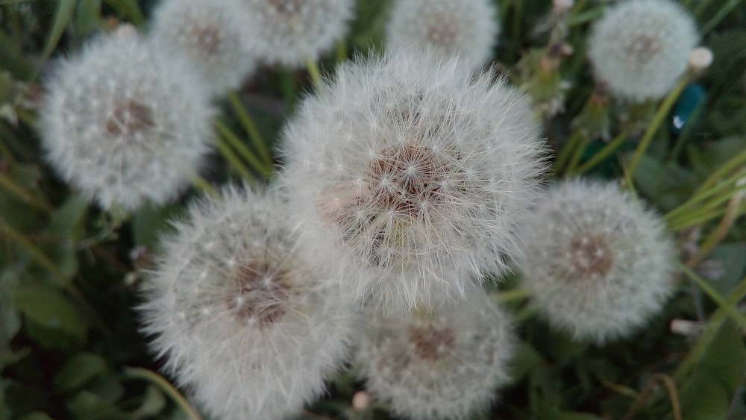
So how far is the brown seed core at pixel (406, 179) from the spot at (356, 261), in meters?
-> 0.017 m.
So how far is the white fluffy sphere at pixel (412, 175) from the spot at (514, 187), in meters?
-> 0.018 m.
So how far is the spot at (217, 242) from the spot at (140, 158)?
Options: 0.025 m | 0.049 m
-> 0.025 m
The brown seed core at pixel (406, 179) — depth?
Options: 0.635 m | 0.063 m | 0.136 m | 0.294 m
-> 0.136 m
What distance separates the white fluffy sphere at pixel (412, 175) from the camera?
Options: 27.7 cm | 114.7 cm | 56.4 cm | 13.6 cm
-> 13.6 cm
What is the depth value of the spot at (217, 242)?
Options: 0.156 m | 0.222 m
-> 0.156 m
